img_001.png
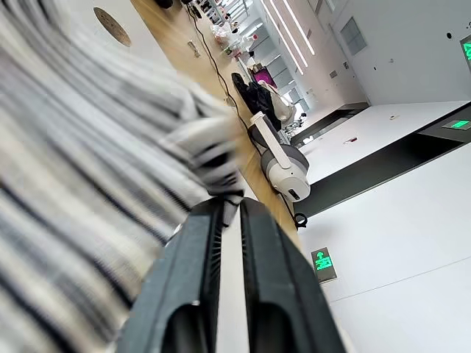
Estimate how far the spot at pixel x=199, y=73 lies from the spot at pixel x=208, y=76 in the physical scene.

2.8 in

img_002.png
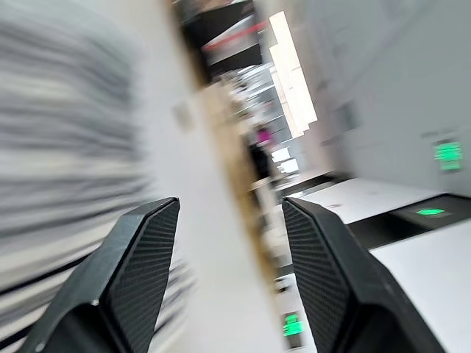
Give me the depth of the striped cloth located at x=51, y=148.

5.3 in

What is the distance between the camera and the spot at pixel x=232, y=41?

28.2 in

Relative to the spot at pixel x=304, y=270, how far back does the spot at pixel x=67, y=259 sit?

1.8 in

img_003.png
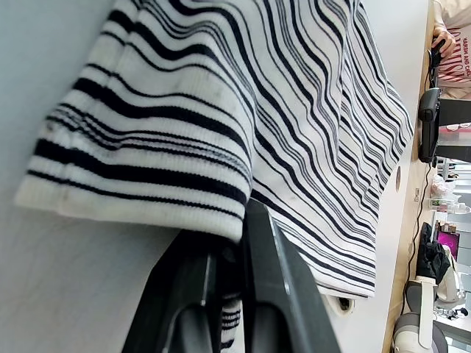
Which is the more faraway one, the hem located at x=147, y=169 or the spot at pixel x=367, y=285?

The spot at pixel x=367, y=285

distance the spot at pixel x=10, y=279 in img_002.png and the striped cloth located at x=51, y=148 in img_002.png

3.0 in

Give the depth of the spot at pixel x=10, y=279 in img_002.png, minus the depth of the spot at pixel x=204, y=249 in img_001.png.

1.3 in

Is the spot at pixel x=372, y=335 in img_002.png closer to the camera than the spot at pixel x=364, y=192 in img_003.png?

Yes

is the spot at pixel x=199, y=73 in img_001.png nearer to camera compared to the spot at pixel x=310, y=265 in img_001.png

No

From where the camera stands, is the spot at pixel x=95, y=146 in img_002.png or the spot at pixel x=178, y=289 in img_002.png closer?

The spot at pixel x=95, y=146 in img_002.png

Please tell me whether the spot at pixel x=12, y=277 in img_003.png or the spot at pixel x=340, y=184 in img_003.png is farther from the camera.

The spot at pixel x=340, y=184 in img_003.png

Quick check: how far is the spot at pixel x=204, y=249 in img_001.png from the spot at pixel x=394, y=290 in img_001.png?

48.9 in

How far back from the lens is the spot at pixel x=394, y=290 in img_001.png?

38.7 in

